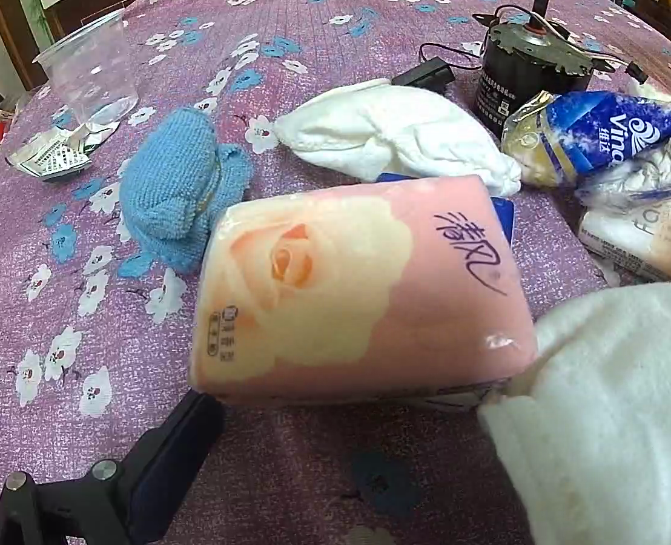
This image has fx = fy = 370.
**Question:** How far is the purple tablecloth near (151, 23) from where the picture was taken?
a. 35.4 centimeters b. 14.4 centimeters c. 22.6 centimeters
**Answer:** a.

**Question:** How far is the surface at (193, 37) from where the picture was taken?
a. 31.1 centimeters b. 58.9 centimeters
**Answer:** a.

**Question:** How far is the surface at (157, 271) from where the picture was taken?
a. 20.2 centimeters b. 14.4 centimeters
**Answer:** b.

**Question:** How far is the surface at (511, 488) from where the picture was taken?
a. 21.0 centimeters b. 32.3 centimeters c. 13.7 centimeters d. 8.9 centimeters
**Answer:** d.

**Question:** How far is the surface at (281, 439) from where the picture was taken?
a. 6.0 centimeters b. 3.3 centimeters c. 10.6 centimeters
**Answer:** c.

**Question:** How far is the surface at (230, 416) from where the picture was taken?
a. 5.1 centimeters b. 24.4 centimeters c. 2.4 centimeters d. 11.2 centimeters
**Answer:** d.

